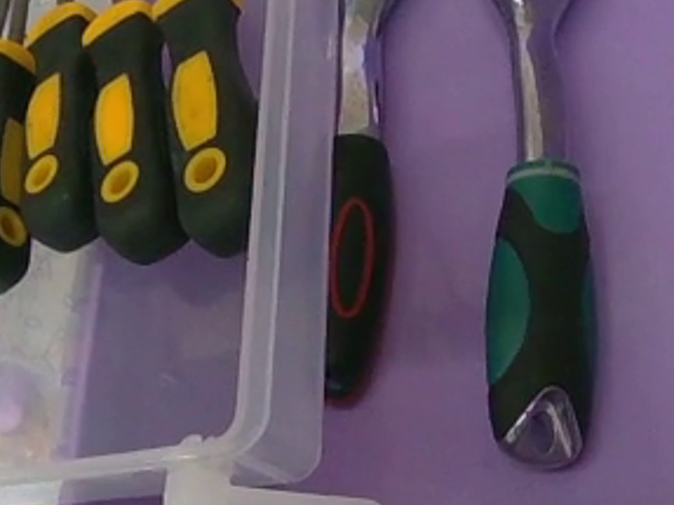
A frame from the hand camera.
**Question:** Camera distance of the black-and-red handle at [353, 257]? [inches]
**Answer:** about 8.8 inches

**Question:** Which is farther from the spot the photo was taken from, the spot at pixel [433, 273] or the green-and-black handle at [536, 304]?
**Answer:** the spot at pixel [433, 273]

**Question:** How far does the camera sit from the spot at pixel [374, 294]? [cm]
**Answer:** about 22.3 centimeters

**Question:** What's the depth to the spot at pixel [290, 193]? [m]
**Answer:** about 0.136 meters

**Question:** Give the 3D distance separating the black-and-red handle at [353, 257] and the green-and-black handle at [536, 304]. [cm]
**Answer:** about 4.8 centimeters

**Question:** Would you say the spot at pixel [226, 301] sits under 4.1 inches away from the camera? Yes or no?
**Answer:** no

